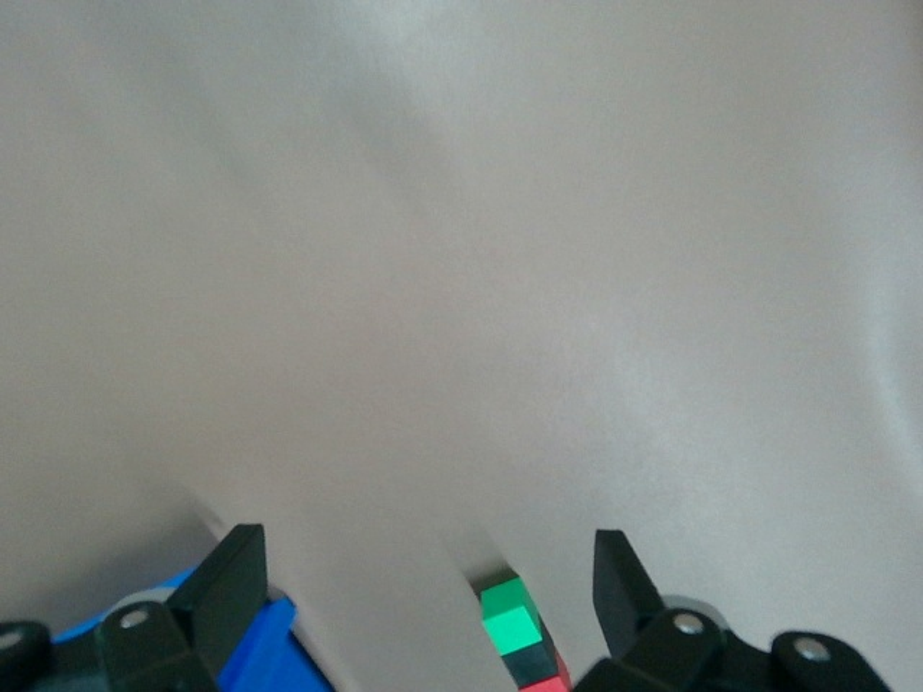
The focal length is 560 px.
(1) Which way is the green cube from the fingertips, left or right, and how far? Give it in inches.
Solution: 1.7 inches to the right
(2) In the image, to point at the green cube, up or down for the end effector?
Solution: down
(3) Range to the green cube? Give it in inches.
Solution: 16.2 inches
